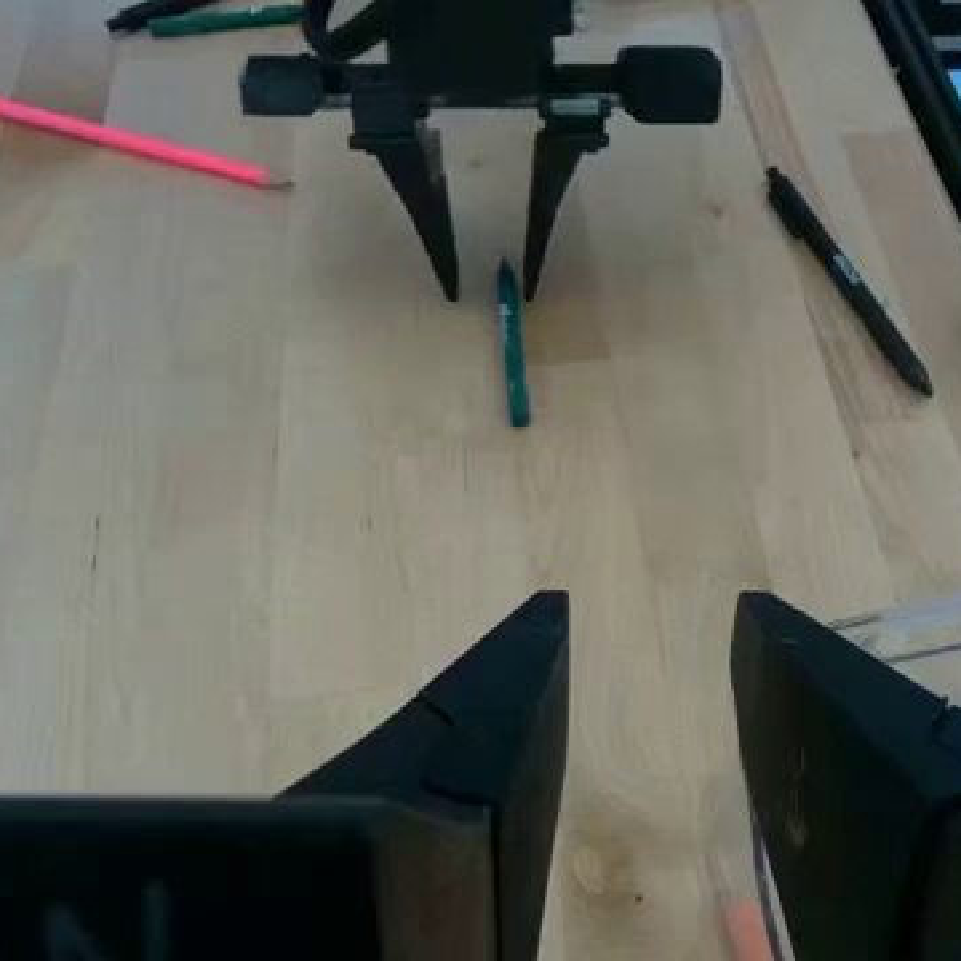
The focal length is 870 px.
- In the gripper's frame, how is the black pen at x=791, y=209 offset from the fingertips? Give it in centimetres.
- 9.5 centimetres to the right, 4.0 centimetres up, 35.2 centimetres forward
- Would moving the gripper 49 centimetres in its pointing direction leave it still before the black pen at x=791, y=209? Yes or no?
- no
